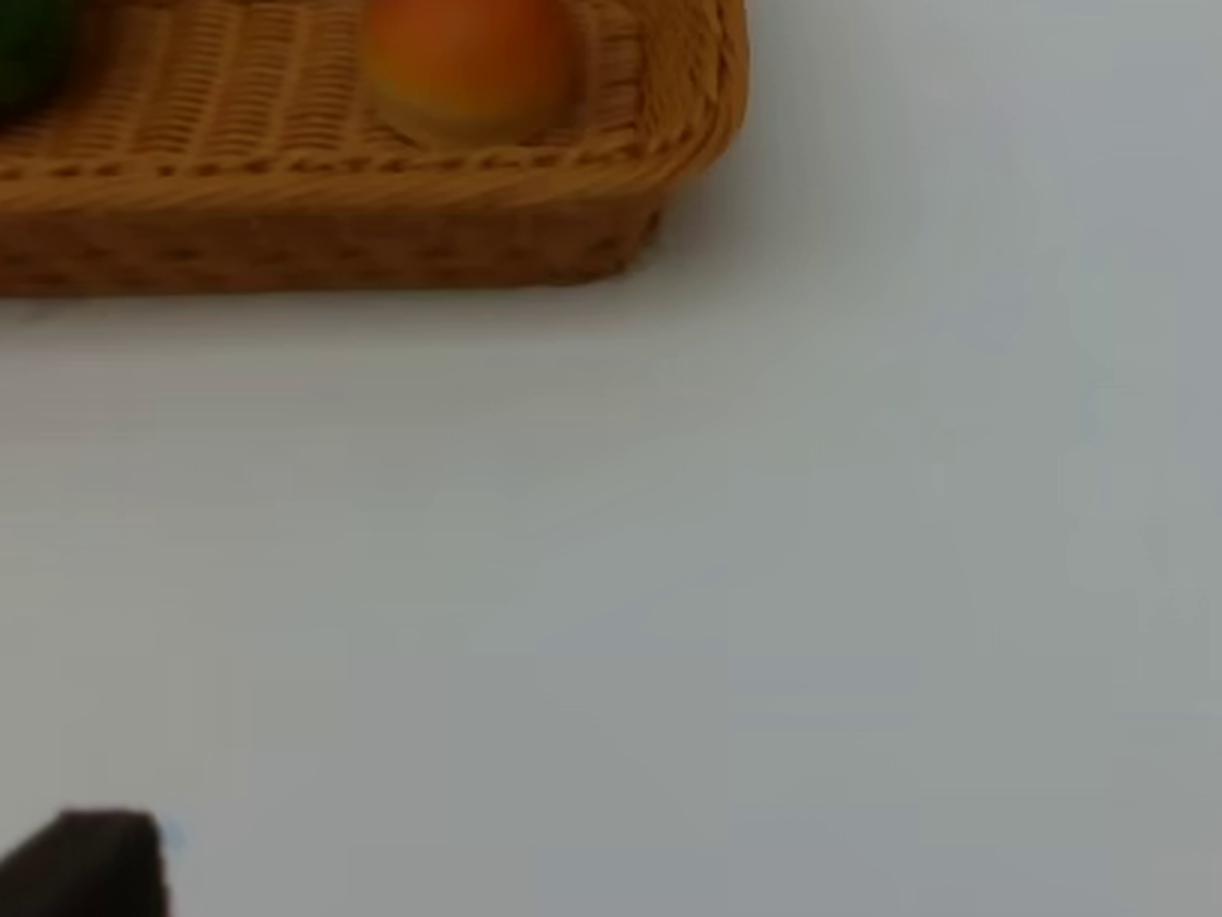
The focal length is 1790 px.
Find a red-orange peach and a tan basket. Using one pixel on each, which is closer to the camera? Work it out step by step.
Red-orange peach: pixel (467, 25), depth ≈ 54.1 cm
Tan basket: pixel (228, 204), depth ≈ 48.1 cm
Depths: 48.1 < 54.1
Closer to the camera: tan basket
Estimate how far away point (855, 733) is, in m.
0.43
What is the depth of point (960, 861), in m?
0.41
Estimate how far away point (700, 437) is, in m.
0.50
